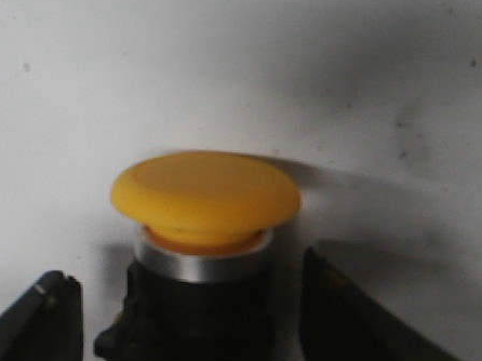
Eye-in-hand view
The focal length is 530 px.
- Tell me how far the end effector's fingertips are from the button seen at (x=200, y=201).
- The button seen at (x=200, y=201) is 0.033 m away.
